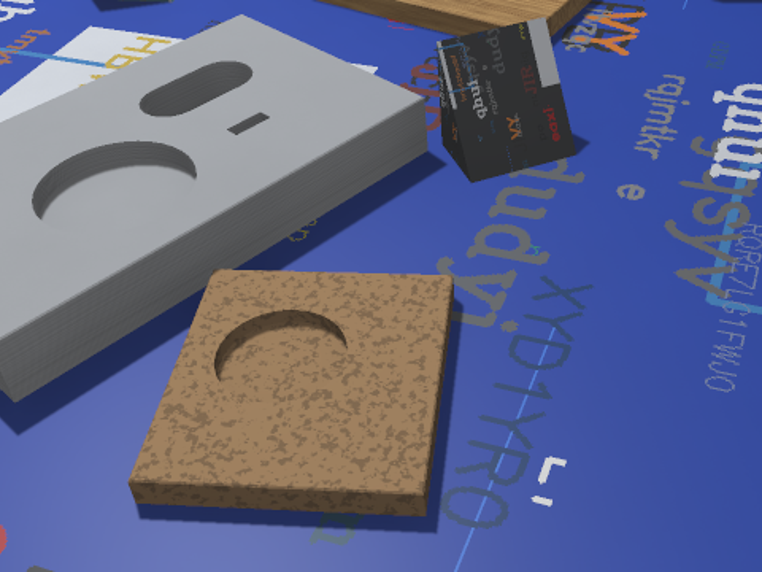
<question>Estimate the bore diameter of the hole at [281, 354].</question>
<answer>approx. 39 mm</answer>
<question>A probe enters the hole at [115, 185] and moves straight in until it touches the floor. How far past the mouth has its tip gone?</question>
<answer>approx. 8 mm</answer>
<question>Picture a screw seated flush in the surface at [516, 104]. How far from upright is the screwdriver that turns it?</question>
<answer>approx. 56°</answer>
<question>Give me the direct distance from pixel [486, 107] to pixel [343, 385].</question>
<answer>approx. 135 mm</answer>
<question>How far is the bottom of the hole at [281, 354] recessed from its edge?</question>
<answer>approx. 5 mm</answer>
